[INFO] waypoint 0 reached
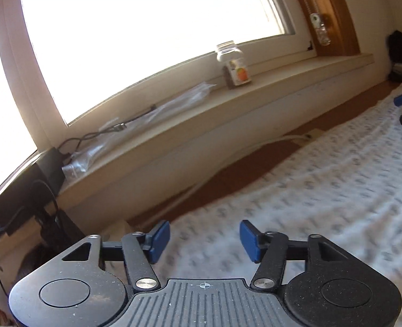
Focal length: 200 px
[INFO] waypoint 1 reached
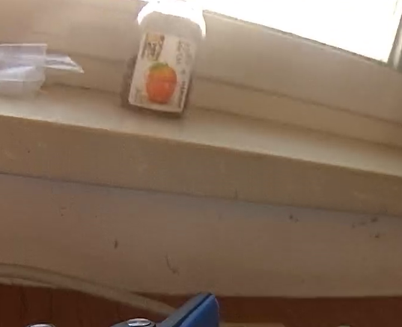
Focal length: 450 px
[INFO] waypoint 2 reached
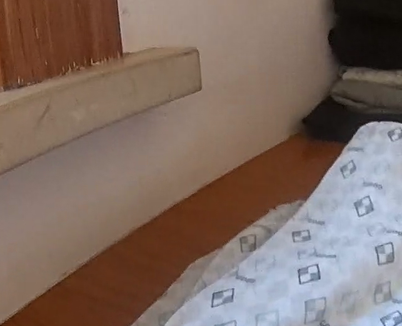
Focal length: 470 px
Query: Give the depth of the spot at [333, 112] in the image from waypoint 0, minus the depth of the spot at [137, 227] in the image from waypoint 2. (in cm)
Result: 5.3 centimeters
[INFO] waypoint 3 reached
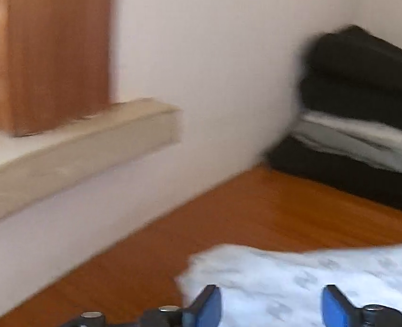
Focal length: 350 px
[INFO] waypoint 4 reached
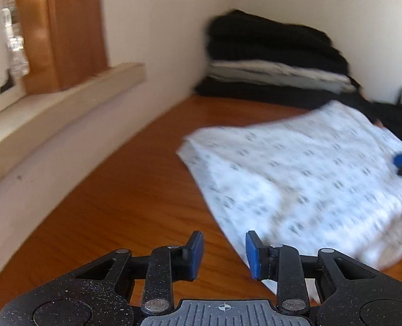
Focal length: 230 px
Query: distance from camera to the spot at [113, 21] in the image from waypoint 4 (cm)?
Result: 25.4 centimeters
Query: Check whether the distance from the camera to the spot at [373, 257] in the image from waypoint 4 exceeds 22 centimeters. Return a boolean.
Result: false
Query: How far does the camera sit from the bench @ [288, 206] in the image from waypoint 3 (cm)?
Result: 35.8 centimeters
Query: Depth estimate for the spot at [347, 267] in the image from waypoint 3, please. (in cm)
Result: 23.2 centimeters
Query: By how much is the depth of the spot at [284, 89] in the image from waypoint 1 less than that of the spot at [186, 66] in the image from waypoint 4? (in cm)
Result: 7.8 centimeters
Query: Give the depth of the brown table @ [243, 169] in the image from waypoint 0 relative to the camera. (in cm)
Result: 31.0 centimeters
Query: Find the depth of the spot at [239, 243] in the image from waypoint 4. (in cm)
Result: 17.2 centimeters
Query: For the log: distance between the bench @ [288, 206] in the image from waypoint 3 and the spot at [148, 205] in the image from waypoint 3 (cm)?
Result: 14.5 centimeters
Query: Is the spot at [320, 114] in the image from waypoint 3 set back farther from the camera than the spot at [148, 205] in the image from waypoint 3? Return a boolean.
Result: true
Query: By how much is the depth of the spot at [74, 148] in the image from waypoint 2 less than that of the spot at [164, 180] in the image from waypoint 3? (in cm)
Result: 6.1 centimeters
